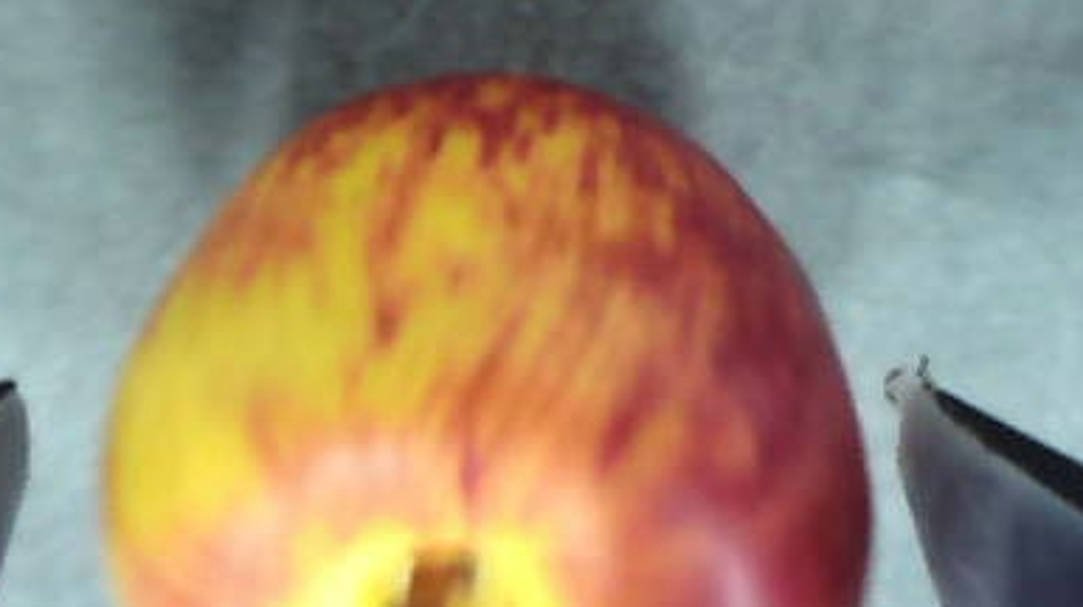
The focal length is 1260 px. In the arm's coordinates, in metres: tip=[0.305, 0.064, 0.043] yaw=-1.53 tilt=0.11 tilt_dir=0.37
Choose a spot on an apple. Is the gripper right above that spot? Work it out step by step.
Apple: pixel (488, 442)
Where the gripper would land: (479, 414)
Gap right in the picture ≈ 0.002 m
Gap up in the picture ≈ 0.016 m, ignoring height (the point only appears below the landing spot because of the viewpoint)
Picture right, in the arm's axes = (cos(yaw), sin(yaw)) = (cos(-1.53), sin(-1.53)) = (0.041, -0.999)
Picture up, in the arm's axes = (-sin(yaw), cos(yaw)) = (0.999, 0.041)
Move = gap right × picture right + gap up × picture up = 0.002 × (0.041, -0.999) + 0.016 × (0.999, 0.041) = (0.016, -0.001) m
New position = tip + move = (0.305, 0.064) + (0.016, -0.001) = (0.321, 0.063) m
Distance to move = √(0.016² + (-0.001)²) = 0.016 m
Lined up (within 0.02 m)? 0.016 < 0.02, so yes
